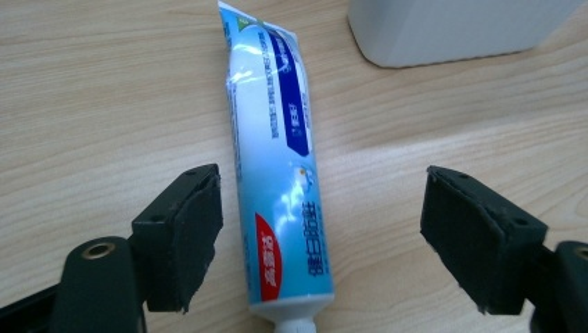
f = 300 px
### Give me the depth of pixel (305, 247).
about 127 millimeters

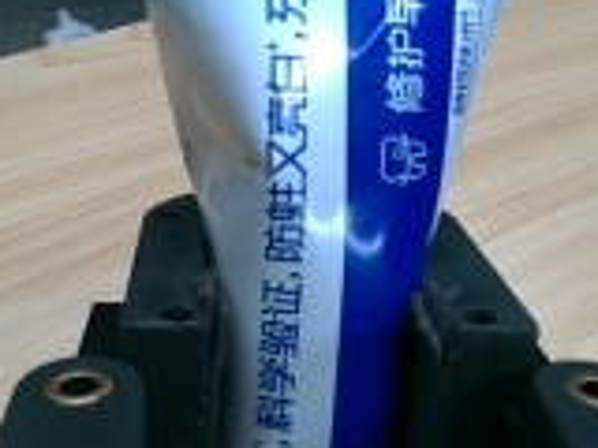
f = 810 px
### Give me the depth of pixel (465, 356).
about 79 millimeters

